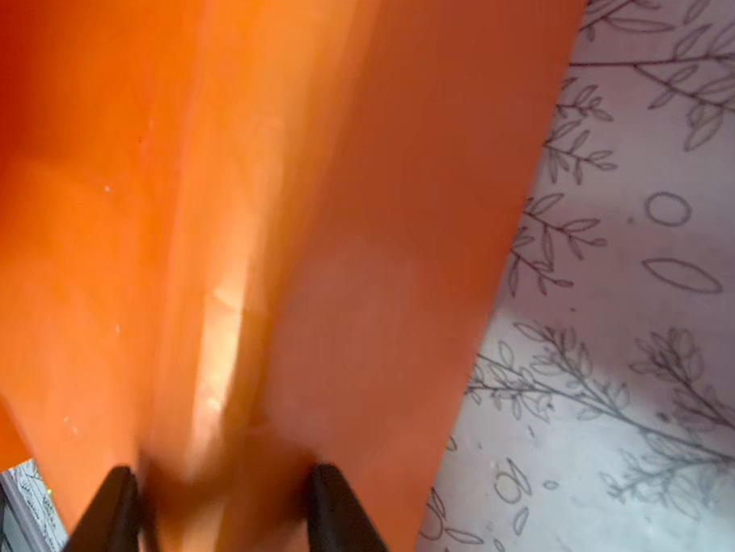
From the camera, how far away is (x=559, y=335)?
132 mm

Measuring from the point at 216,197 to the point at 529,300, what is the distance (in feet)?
0.27

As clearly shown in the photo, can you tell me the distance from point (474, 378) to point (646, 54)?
0.07 meters

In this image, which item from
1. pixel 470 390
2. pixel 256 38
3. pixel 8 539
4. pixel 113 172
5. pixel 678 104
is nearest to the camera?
pixel 256 38

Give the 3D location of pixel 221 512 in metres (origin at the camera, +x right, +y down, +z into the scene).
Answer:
(-0.022, 0.032, 0.082)

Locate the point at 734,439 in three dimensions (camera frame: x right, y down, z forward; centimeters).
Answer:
(6.1, 2.5, 12.0)

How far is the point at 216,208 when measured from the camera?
0.235ft

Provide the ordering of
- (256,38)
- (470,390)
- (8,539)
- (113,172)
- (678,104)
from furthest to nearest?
(8,539), (470,390), (678,104), (113,172), (256,38)

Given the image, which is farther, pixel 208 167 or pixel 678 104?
pixel 678 104

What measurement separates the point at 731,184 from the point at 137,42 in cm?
10.3

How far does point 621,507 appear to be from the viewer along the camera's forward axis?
0.13 meters

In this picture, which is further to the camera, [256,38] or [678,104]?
[678,104]

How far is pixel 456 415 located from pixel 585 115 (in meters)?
0.07

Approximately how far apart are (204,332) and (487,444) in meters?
0.09

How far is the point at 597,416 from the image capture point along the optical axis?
0.13 m

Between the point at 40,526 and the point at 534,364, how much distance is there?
1.052 ft

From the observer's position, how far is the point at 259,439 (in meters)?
0.08

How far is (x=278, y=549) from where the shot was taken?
0.313ft

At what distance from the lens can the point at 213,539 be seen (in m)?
0.08

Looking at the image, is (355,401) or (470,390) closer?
(355,401)

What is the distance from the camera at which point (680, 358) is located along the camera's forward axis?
0.12 meters

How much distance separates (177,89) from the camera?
0.07 metres

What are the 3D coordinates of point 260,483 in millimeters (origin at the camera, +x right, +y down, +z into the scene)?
(-16, 28, 85)
